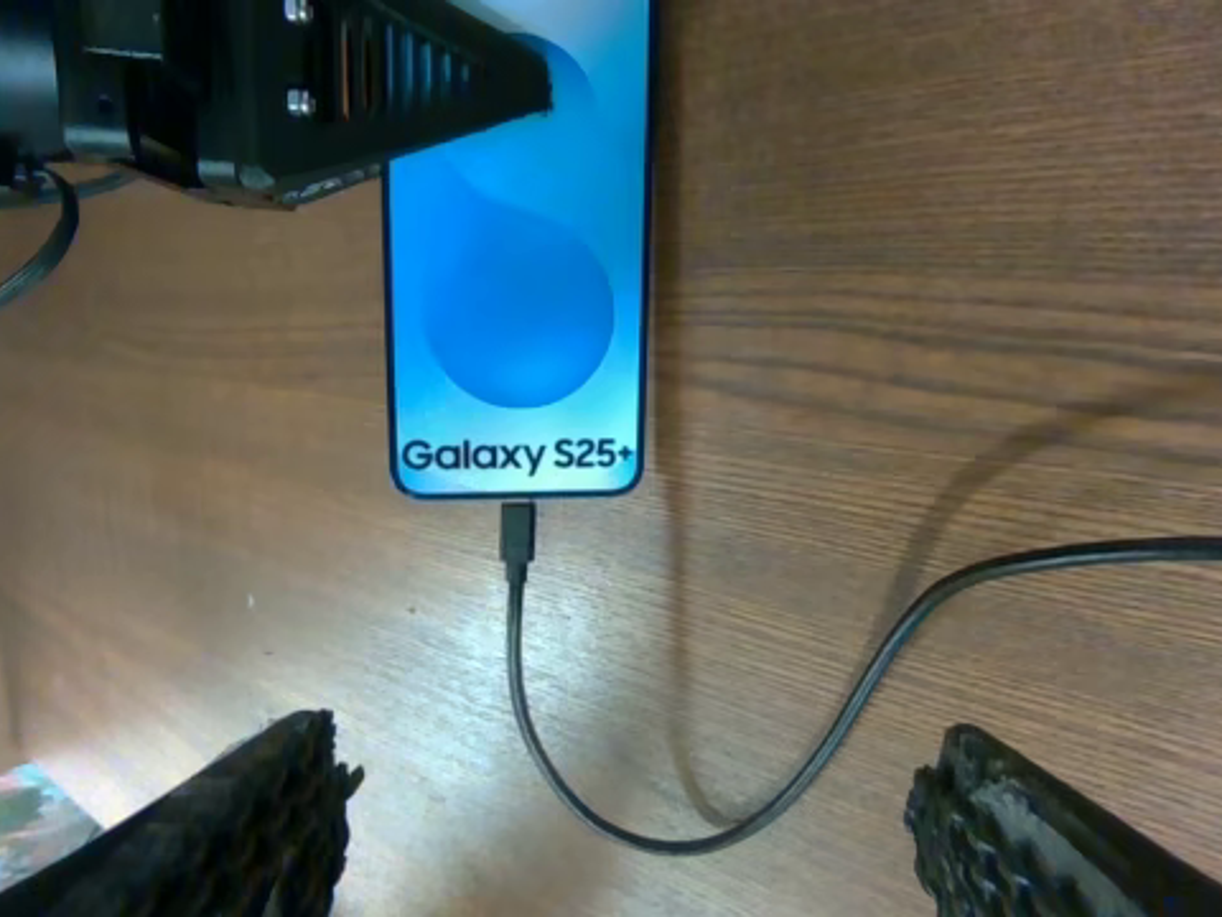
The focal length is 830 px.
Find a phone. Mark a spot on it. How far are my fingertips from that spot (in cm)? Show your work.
Where the fingertips would meet: at (640, 759), depth ≈ 9.5 cm
Phone: at (515, 205), depth ≈ 23.4 cm
Forward = object depth − fingertip depth = 23.4 − 9.5 = 13.9 cm
Right of the fingertips ≈ -3.6 cm
Down from the fingertips ≈ -10.6 cm
Total distance = √(forward² + right² + down²) = √(13.9² + (-3.6)² + (-10.6)²) = 17.8 cm
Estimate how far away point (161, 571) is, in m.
0.50
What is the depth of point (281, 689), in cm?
43.5
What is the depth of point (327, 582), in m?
0.39
